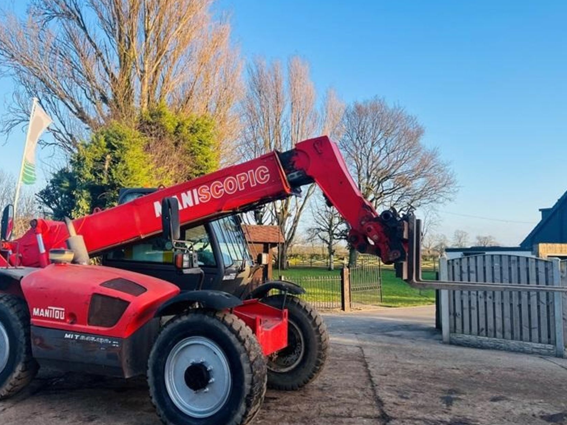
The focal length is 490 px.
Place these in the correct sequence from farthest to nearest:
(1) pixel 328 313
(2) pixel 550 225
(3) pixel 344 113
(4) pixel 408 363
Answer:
(3) pixel 344 113, (2) pixel 550 225, (1) pixel 328 313, (4) pixel 408 363

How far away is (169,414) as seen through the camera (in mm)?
4275

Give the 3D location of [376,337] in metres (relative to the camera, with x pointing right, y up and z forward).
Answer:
(1.97, -2.65, 10.35)

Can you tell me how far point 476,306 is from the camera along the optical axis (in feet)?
31.2

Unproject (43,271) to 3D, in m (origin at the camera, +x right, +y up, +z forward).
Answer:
(-2.59, -0.64, 5.17)

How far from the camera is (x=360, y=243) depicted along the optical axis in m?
5.01

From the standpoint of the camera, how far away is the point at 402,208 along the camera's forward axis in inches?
192

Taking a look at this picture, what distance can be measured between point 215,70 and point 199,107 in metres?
2.03

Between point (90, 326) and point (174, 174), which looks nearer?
point (90, 326)

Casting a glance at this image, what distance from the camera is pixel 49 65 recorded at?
1806cm

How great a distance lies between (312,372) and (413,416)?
133cm

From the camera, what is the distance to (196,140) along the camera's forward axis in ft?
60.8

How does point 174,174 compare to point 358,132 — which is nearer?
point 174,174

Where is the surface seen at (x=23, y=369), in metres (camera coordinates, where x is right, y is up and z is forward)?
(-2.76, -1.66, 5.04)

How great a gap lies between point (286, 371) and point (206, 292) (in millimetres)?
1970

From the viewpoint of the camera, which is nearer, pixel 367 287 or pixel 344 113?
pixel 367 287

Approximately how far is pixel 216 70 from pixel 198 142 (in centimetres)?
497

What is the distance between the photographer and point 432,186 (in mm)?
37726

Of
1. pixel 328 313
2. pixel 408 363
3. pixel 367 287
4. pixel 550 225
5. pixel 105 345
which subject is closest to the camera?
pixel 105 345

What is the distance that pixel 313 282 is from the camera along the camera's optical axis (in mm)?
19315

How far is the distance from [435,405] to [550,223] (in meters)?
29.0

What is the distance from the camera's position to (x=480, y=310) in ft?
31.0

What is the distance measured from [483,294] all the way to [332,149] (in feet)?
19.5
